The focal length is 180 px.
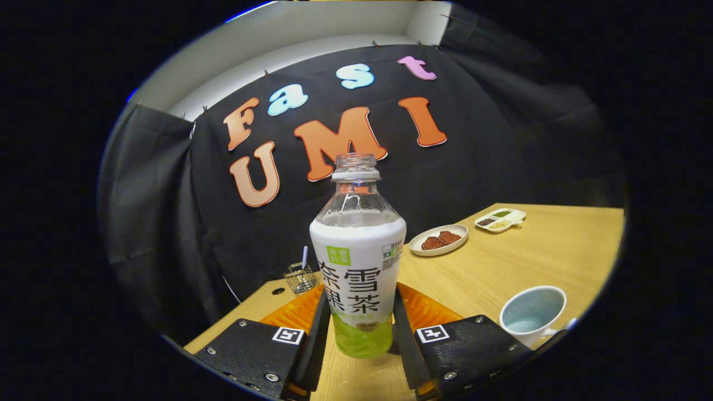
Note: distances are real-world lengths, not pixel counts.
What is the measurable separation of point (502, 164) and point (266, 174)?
3.624ft

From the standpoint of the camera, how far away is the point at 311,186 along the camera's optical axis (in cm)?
68.4

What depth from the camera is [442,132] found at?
0.683 m

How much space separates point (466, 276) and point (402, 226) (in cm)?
27.3

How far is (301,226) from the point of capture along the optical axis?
0.690m

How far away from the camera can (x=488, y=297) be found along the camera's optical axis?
18.9 centimetres

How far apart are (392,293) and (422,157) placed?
67.9 centimetres

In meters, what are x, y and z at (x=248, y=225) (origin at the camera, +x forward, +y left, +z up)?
(0.696, 0.494, -0.089)

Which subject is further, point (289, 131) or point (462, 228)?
point (289, 131)

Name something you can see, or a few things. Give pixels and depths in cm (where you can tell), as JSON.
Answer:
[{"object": "wooden table", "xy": [501, 267], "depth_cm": 24.1}, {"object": "round plate", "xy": [439, 240]}, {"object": "pale blue cup", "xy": [532, 314]}, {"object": "small divided dish", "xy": [500, 219], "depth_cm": 43.9}, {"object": "uncapped plastic bottle", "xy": [357, 262], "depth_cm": 9.0}, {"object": "small wire holder", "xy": [299, 277]}]

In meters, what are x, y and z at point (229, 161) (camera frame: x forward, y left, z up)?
(0.707, 0.653, 0.265)

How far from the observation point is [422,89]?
2.262 feet

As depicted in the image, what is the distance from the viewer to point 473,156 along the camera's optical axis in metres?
0.685

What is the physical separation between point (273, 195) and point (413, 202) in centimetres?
56.3

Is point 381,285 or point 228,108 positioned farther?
point 228,108

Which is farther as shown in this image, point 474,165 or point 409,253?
point 474,165

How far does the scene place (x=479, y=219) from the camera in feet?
1.692

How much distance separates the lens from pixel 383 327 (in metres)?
0.111
